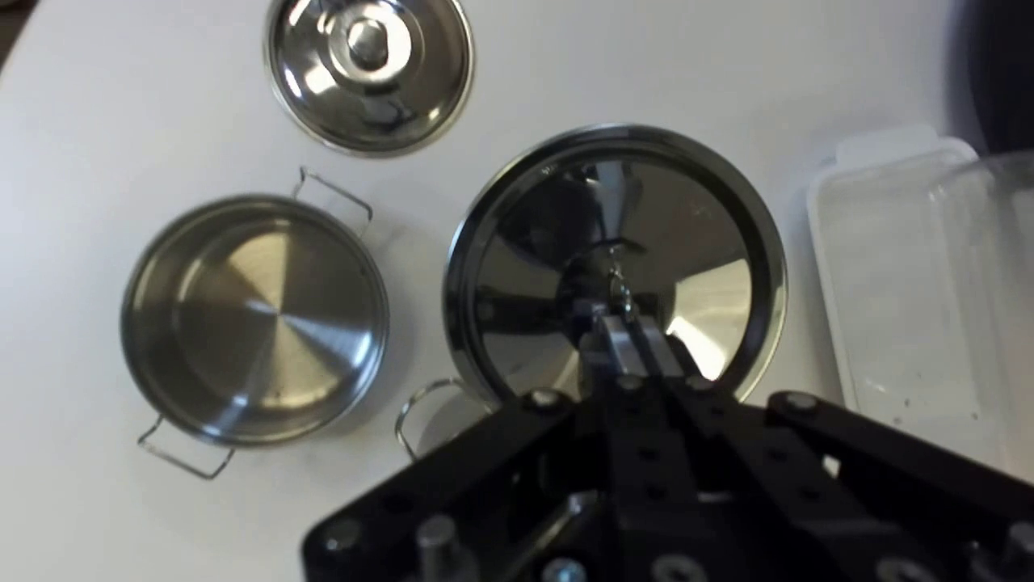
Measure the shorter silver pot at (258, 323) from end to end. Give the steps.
True size ~ 9.9 cm
Endpoints: (214, 201), (293, 438)
Apparent size = sqrt((293 - 214)**2 + (438 - 201)**2) = 250 px
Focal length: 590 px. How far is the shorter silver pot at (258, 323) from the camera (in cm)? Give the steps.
Depth = focal length * true size / apparent size = 590 * 9.9 / 250 = 23.4 cm
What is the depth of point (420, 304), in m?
0.28
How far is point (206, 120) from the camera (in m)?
0.26
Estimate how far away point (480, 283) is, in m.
0.17
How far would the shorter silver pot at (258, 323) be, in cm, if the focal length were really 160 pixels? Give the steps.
Depth = focal length * true size / apparent size = 160 * 9.9 / 250 = 6.3 cm
